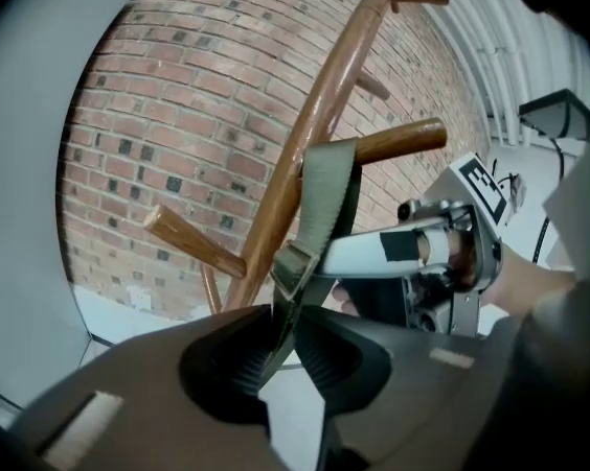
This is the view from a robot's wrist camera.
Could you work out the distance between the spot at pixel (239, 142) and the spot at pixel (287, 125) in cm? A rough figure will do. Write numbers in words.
Thirteen centimetres

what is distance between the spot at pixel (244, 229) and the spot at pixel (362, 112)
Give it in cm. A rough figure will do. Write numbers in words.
Fifty centimetres

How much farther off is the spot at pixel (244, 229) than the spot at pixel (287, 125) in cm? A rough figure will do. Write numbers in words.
Eight centimetres

